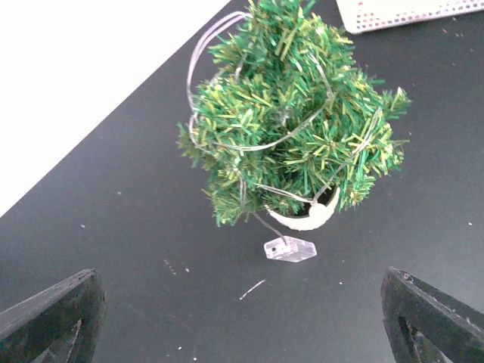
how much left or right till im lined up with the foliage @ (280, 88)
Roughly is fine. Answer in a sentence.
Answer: The side-to-side move that centers the gripper on the foliage @ (280, 88) is 23mm right.
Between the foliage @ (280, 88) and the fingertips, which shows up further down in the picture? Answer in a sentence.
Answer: The fingertips are further down in the picture.
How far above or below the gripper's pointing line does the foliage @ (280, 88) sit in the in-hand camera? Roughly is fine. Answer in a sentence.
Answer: The up/down offset of the foliage @ (280, 88) from the tool axis, in the gripper frame, is 41mm up.
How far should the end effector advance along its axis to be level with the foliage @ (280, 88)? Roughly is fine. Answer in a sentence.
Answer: The approach depth from the fingertips to the foliage @ (280, 88) is about 147mm.
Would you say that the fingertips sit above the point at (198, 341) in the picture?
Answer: Yes.
